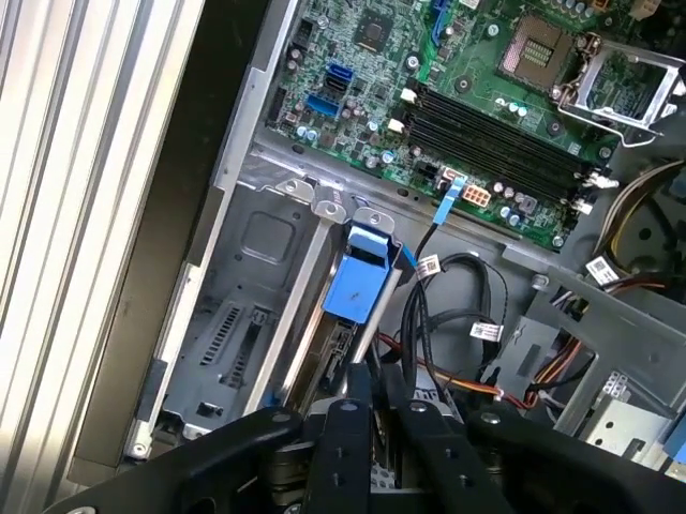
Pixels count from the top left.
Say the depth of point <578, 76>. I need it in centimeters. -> 29.6
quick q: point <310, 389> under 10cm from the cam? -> nope
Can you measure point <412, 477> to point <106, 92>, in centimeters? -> 33.2
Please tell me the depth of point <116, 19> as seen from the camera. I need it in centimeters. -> 29.5
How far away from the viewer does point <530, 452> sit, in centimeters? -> 9.8
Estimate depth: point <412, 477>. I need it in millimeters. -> 99
